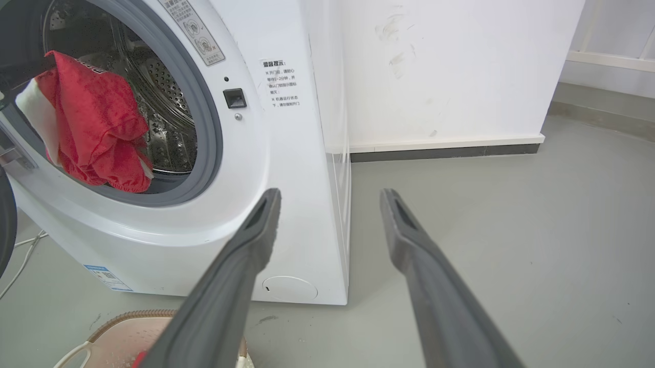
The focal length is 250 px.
Which is nearer in depth, the dark skirting at (445, 150) or the spot at (448, 232)? -> spot at (448, 232)
How far away does the spot at (558, 230) sit from the point where this was shot in m? Roughly is fine. -> 0.63
I need the actual distance from the dark skirting at (445, 150) to the spot at (286, 91), not the on-screen one. In m, please. Roughly is fine. -> 0.83
How far from the camera would you say the spot at (442, 76) is in m? Roughly is fine. -> 0.79
What's the as-the-crow-flies distance from the spot at (318, 130) to the spot at (582, 334) in m? Roughly is fine. -> 0.63
